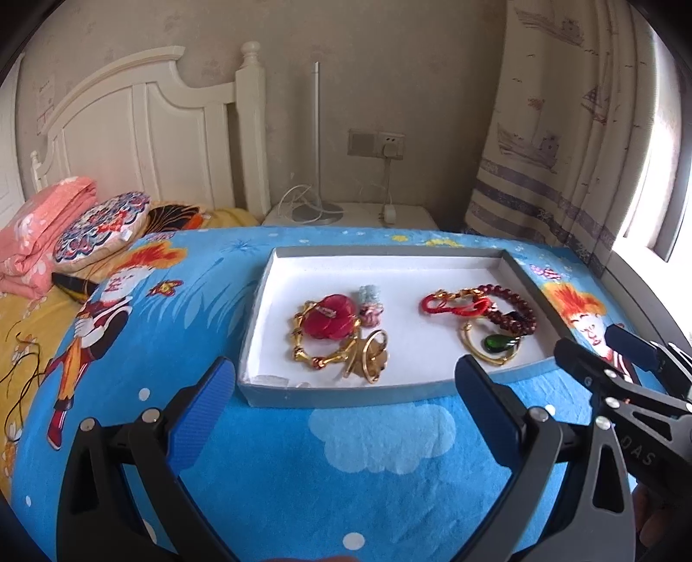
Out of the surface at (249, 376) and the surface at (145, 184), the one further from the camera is the surface at (145, 184).
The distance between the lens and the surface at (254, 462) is 5.4 in.
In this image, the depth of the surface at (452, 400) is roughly 7.0 in.
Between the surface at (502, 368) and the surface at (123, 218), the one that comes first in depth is the surface at (502, 368).
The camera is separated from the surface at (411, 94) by 25.3 in.
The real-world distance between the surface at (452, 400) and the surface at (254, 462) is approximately 5.8 in.
